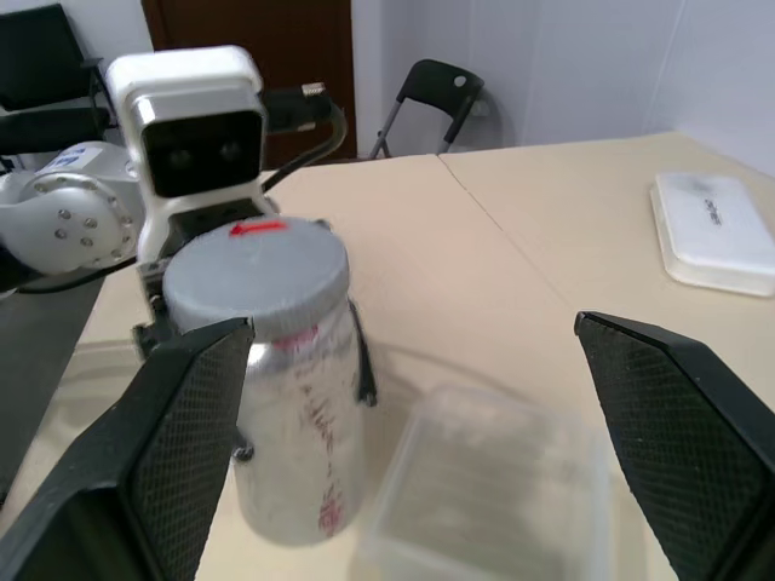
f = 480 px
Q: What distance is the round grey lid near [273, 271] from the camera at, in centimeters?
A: Roughly 13.7 centimeters.
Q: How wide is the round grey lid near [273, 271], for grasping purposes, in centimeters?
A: Roughly 5.2 centimeters.
